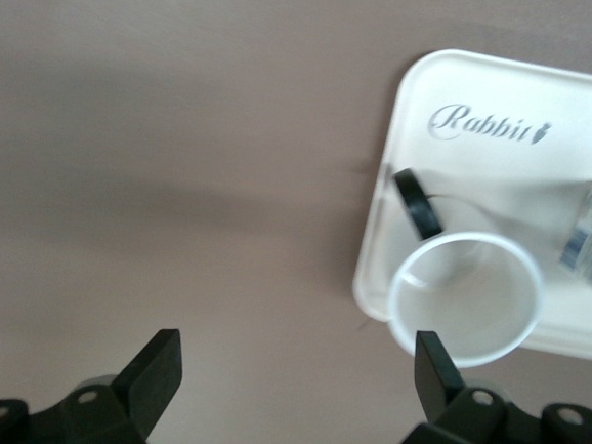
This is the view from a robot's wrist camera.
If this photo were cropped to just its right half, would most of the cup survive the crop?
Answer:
Yes
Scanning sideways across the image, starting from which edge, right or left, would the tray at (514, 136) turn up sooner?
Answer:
Right
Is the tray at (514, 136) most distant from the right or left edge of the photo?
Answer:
Left
